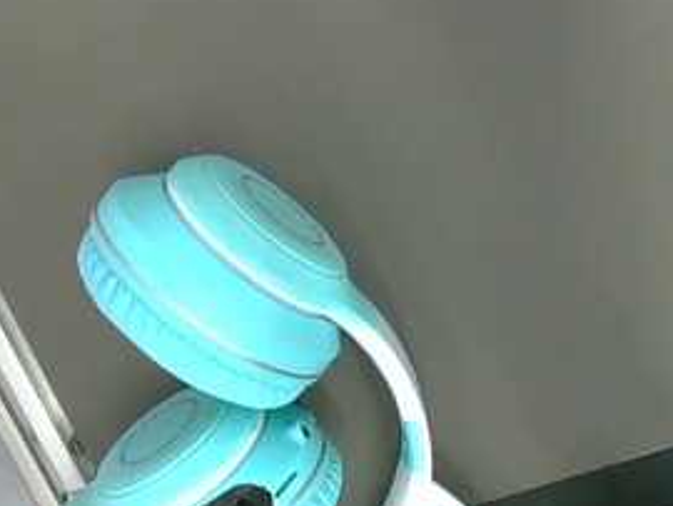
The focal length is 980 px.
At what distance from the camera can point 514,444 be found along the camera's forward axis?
0.36 metres

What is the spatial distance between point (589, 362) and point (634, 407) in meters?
0.02

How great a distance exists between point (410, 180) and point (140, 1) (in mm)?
111

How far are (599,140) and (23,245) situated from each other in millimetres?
219

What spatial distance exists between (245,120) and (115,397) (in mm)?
123

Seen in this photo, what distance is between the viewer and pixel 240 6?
35.2 cm

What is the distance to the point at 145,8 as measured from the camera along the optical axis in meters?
0.36

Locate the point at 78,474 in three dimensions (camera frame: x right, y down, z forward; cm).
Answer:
(-11.1, 9.7, 43.0)

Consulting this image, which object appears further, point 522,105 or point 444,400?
point 444,400

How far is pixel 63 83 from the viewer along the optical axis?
374 millimetres

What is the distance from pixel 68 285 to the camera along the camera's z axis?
39.1 centimetres

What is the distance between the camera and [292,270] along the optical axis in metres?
0.30

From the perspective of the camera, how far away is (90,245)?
0.31m

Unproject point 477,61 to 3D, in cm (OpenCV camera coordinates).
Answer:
(4.8, -6.4, 33.6)

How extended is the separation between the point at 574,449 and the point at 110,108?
21.0 centimetres

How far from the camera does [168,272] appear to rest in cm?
29.5

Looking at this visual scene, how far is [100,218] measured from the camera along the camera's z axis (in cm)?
31.0

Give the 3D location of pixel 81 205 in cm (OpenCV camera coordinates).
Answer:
(-9.4, -1.6, 38.3)

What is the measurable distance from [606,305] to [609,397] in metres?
0.04
